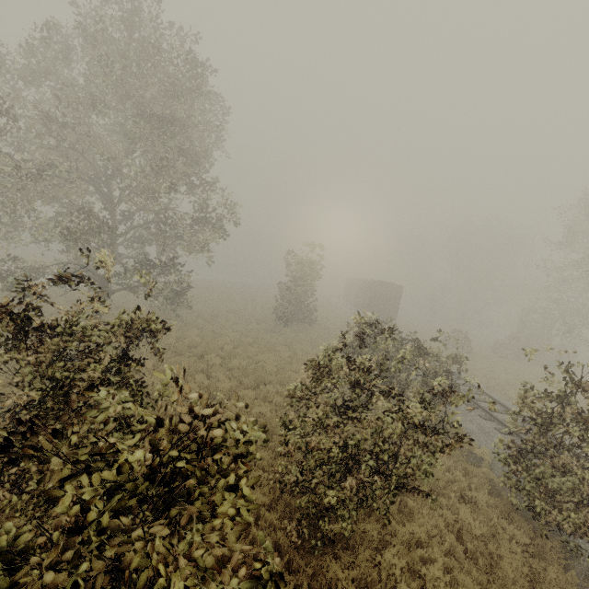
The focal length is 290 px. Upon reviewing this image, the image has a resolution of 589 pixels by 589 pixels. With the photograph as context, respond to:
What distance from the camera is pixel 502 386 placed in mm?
17953

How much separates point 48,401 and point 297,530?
4.46 meters

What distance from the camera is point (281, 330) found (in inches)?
834

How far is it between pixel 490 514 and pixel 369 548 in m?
3.56

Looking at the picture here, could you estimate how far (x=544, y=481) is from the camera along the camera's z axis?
5887 millimetres

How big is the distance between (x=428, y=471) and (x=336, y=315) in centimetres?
3206

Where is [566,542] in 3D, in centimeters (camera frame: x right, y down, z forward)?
(548, 500, 594)

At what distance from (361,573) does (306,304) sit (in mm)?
22263

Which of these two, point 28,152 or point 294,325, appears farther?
point 294,325

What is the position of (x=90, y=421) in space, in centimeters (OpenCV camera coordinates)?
(-236, 148, 341)

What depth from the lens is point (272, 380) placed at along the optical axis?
12430 millimetres

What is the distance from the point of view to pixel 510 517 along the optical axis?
6.86 m

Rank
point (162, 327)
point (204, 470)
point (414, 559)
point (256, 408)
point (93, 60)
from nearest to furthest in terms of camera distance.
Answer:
1. point (204, 470)
2. point (162, 327)
3. point (414, 559)
4. point (256, 408)
5. point (93, 60)

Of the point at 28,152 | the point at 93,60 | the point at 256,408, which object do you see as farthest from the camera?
the point at 28,152

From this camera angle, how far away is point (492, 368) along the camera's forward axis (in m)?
24.0

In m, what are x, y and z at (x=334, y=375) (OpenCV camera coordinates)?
(0.78, 1.57, 5.73)

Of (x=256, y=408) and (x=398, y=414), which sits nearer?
(x=398, y=414)

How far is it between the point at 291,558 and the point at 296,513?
1.28 meters

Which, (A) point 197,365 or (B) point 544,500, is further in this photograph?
(A) point 197,365

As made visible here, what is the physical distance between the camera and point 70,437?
3.10m

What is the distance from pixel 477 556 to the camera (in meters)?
6.09
